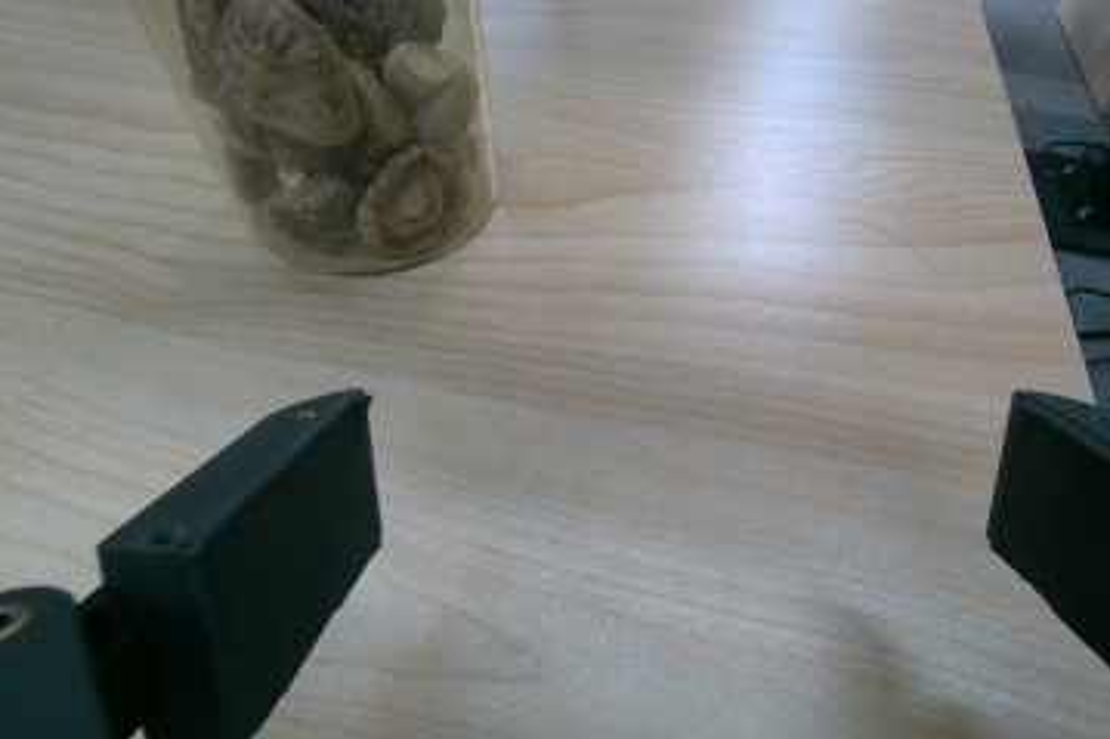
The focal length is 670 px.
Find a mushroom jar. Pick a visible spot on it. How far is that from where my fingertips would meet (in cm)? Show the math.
Where the fingertips would meet: at (679, 422), depth ≈ 11.2 cm
Mushroom jar: at (329, 85), depth ≈ 12.4 cm
Ahead = object depth - fingertip depth = 12.4 - 11.2 = 1.2 cm
Right of the fingertips ≈ -6.4 cm
Down from the fingertips ≈ -6.2 cm
Straight-line distance = √(ahead² + right² + down²) = √(1.2² + (-6.4)² + (-6.2)²) = 9.0 cm
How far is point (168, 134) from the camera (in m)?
0.190
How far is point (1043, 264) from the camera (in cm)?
17.4
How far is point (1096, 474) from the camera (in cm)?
7.6
